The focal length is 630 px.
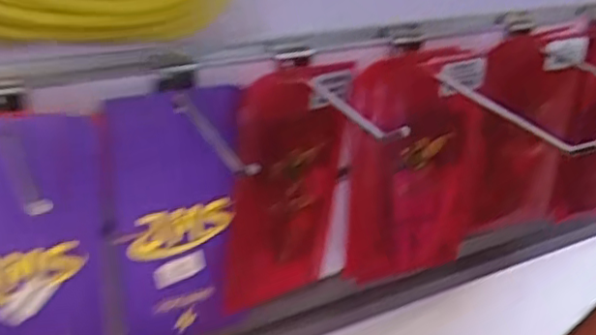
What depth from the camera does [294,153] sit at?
15.01 inches

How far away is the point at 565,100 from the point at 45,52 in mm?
374

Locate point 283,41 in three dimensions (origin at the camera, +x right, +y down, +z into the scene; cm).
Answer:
(-0.8, -7.5, 37.3)

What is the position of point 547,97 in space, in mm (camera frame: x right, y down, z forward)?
(188, -53, 474)

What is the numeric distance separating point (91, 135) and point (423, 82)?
0.21m

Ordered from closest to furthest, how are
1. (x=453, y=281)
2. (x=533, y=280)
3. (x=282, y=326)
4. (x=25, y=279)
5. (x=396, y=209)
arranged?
1. (x=25, y=279)
2. (x=396, y=209)
3. (x=282, y=326)
4. (x=453, y=281)
5. (x=533, y=280)

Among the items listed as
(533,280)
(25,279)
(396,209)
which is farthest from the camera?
(533,280)

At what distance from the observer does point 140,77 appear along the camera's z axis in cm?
33.3

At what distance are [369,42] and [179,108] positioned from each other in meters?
0.13

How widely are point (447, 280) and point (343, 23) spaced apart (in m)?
0.27

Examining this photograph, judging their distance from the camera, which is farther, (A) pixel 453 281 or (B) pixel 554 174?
(A) pixel 453 281

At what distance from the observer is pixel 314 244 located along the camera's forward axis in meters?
0.43

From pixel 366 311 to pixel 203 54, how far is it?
29.8 cm

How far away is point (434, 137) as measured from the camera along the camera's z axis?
41.3 centimetres

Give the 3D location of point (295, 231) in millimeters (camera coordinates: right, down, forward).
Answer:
(-2, 42, 414)

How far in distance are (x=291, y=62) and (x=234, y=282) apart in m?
0.14

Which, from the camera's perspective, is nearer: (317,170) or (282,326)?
(317,170)

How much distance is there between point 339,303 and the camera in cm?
52.2

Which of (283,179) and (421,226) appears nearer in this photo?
(283,179)

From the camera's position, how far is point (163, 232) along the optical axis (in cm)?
36.9

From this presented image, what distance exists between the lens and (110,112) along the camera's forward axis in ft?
1.06

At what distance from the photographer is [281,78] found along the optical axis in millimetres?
354

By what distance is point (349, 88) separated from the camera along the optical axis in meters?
0.39
